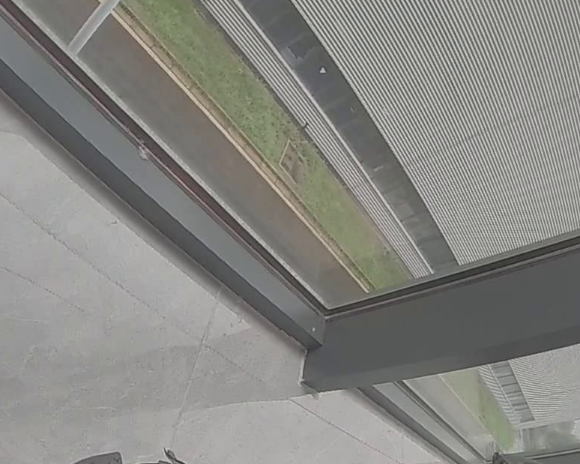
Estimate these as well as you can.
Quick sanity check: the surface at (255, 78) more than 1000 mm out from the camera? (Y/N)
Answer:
N.
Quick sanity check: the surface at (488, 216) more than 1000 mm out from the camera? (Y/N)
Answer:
N.
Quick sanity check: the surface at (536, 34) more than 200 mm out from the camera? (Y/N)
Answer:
Y.
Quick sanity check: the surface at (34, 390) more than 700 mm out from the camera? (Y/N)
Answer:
N.
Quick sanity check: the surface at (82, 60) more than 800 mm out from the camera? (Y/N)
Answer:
N.
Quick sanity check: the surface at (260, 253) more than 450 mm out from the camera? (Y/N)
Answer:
Y.
